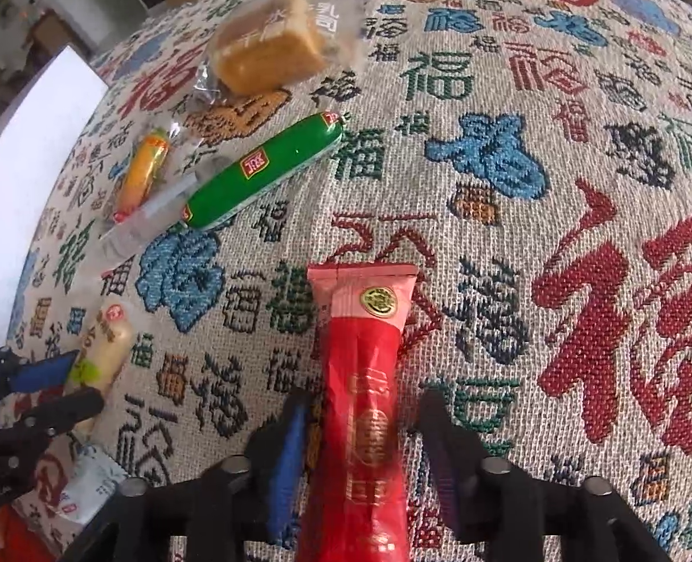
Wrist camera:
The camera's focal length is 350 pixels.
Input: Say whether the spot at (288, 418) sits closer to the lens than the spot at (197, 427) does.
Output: Yes.
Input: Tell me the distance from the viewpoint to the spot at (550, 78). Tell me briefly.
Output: The scene depth at the spot at (550, 78) is 16.7cm.
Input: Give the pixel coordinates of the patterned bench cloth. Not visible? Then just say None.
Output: (593, 216)
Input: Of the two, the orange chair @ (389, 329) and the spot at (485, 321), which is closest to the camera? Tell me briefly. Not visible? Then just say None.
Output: None
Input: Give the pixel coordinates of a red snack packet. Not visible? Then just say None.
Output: (363, 415)
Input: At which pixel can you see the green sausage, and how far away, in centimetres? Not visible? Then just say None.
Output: (263, 179), 16.7cm
